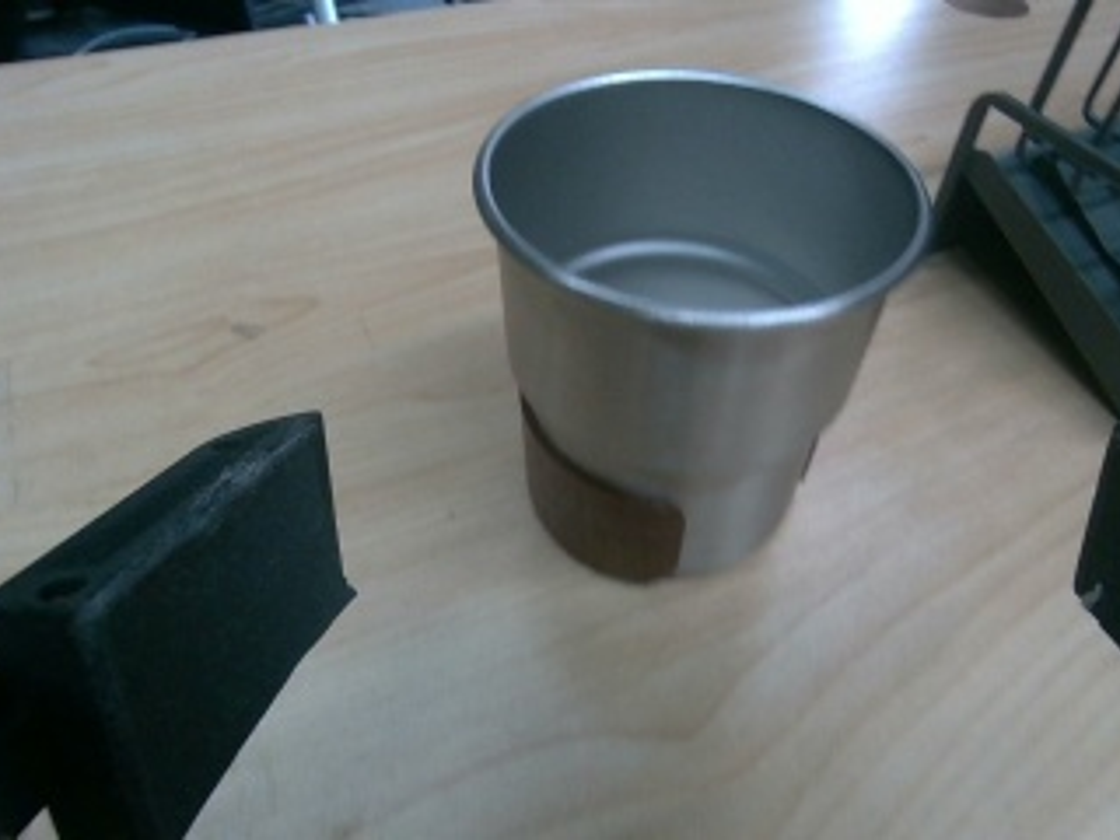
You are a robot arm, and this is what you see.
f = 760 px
<question>What depth does the camera see the silver cup at? Use a full sentence.</question>
<answer>From the lens, the silver cup is about 18.0 centimeters away.</answer>
<question>Would a 9 centimeters slot accommodate the silver cup widthwise? Yes or no?</question>
<answer>yes</answer>
<question>From end to end, how long is the silver cup? Use a full sentence.</question>
<answer>Tip to tip, the silver cup measures about 10.2 centimeters.</answer>
